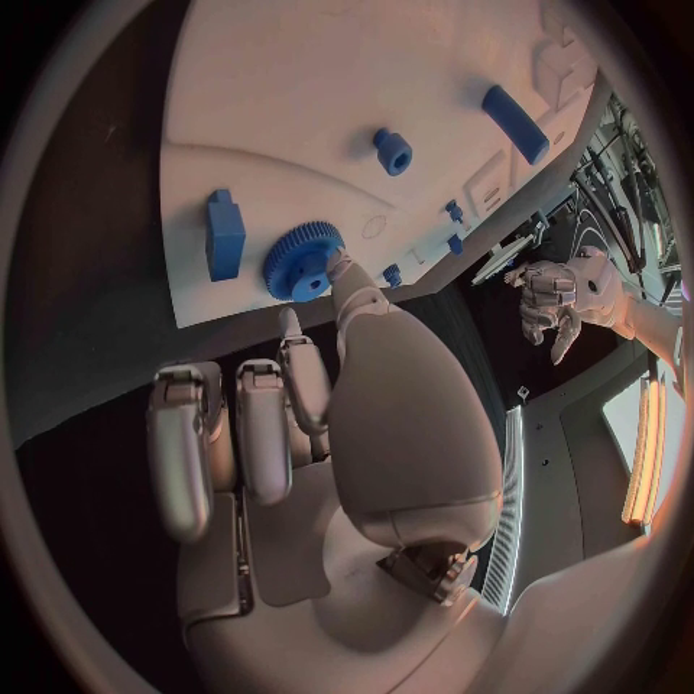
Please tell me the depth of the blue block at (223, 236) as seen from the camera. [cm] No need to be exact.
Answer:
6 centimeters.
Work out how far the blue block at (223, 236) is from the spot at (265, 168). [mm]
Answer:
33 millimeters.
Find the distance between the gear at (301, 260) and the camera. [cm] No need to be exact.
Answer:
11 centimeters.
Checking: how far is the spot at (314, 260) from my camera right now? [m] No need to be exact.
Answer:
0.12 meters.
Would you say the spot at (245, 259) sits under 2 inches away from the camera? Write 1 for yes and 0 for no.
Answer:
0
